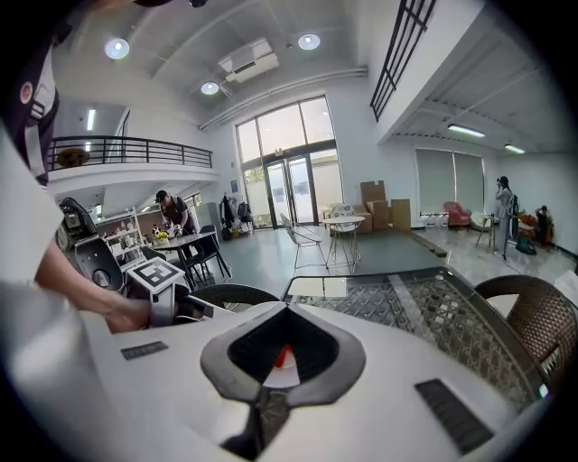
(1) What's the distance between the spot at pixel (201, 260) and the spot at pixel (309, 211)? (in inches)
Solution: 129.6 in
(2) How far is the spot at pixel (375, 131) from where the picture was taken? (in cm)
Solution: 261.4 cm
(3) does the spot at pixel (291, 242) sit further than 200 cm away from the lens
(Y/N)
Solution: Y
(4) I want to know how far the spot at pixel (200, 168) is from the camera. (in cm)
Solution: 367.1 cm
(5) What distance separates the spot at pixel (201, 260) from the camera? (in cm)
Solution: 151.3 cm
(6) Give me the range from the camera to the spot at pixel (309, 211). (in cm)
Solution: 412.7 cm
